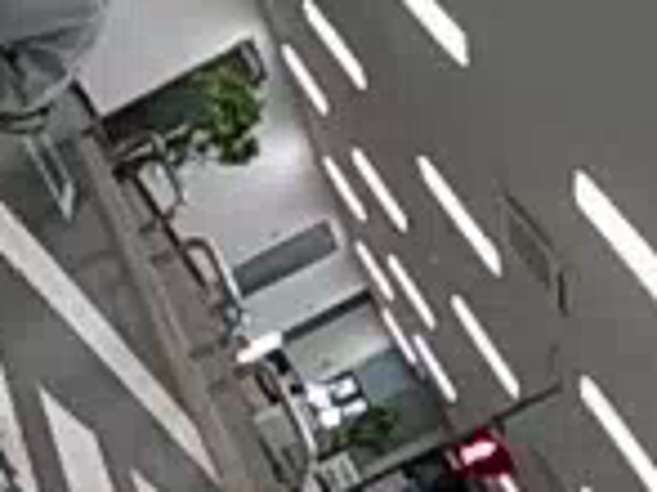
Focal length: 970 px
**Question:** Would the surface at (x=310, y=24) be farther from the viewpoint than the surface at (x=24, y=418)? Yes or no?
**Answer:** yes

**Question:** What's nearer the camera in this picture, the surface at (x=502, y=2) or the surface at (x=274, y=239)?
**Answer:** the surface at (x=502, y=2)

**Question:** Determine whether the surface at (x=297, y=51) or the surface at (x=42, y=386) is closer to the camera.
**Answer:** the surface at (x=42, y=386)

**Question:** how far apart the surface at (x=2, y=6) and the surface at (x=297, y=51)
Measure in centimeters. Roughly is fine. Don't use digits.
**Answer:** five hundred seventy-seven centimetres

**Question:** distance from camera to the surface at (x=2, y=6), in centimeters? Roughly is fine. Don't use digits.
**Answer:** two hundred thirty-two centimetres

**Question:** how far between the surface at (x=42, y=386) and the surface at (x=502, y=2)
Measure in centimeters. Roughly is fine. Don't use digits.
**Answer:** two hundred eighty-four centimetres

